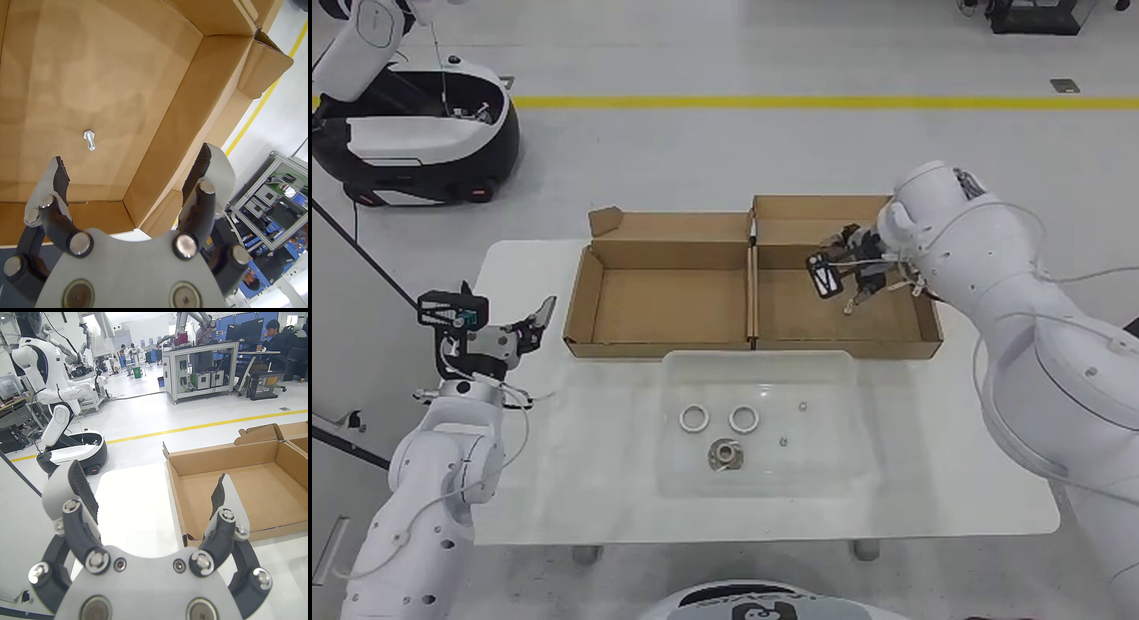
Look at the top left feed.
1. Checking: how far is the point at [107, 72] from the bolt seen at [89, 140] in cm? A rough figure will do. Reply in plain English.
Between the point at [107, 72] and the bolt seen at [89, 140], the distance is 9 centimeters.
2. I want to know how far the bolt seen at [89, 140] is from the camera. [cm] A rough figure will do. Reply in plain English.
The bolt seen at [89, 140] appears at a camera distance of 18 centimeters.
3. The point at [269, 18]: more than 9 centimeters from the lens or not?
Yes
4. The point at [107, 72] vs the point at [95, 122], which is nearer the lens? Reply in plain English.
Of the point at [107, 72] and the point at [95, 122], the shallower in depth is the point at [107, 72].
